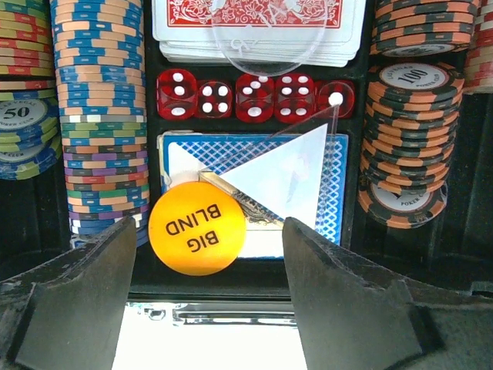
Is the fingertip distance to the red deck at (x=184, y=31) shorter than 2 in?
No.
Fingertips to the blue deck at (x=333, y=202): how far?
2.5 in.
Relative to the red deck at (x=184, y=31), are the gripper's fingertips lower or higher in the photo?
Lower.
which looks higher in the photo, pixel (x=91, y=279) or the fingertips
The fingertips.
